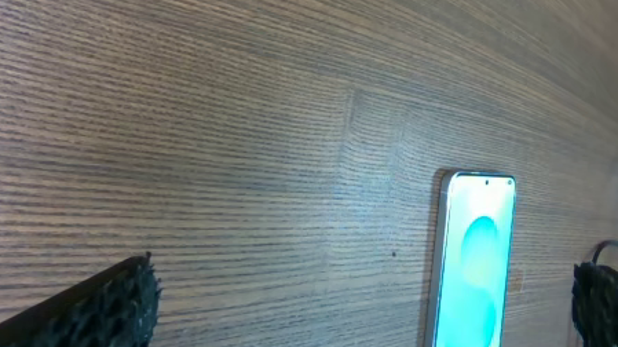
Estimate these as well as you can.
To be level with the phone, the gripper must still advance 5.9 inches.
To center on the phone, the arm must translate right.
